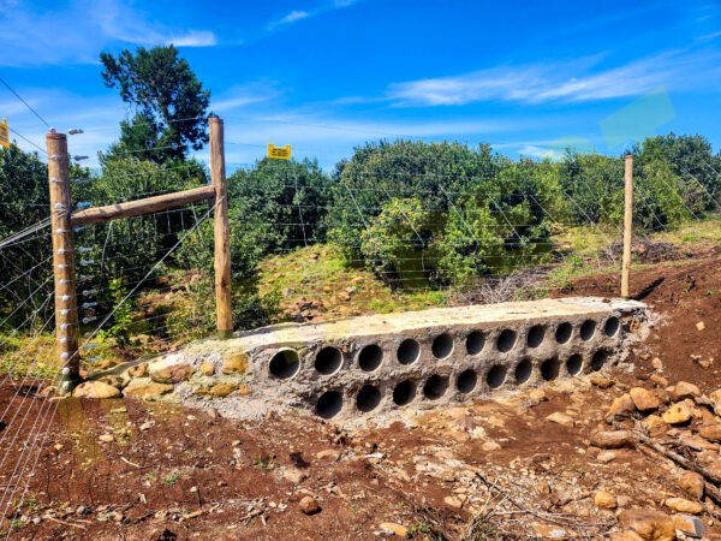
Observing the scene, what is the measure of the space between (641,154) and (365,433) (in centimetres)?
2554

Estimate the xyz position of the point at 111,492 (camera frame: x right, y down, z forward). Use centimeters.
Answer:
(-187, 166, 366)

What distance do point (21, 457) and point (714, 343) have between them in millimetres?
8320

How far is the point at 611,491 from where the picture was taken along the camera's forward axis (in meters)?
4.45

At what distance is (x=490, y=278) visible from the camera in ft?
34.6

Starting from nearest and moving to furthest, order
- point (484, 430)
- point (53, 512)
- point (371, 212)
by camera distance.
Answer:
point (53, 512), point (484, 430), point (371, 212)

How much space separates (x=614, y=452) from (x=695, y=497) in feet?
2.62

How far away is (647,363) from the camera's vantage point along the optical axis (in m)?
7.32

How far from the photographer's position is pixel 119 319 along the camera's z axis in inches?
254

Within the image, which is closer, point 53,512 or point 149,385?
point 53,512

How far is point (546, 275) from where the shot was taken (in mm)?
10312

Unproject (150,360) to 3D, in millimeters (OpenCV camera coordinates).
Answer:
(-2213, 945, 5152)

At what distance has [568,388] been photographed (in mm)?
6824

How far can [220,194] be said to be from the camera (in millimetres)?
5207

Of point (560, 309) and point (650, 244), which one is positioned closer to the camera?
point (560, 309)

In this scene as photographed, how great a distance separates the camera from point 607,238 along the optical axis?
12.7 metres

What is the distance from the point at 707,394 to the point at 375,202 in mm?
7418

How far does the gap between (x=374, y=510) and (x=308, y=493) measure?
0.55 meters

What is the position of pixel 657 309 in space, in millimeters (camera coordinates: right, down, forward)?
(4716, 619, 7742)

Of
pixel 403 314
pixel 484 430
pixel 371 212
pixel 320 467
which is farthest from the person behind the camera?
pixel 371 212

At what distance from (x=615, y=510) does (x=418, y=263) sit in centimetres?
712

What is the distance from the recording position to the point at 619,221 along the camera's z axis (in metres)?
15.2

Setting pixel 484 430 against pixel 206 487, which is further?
pixel 484 430
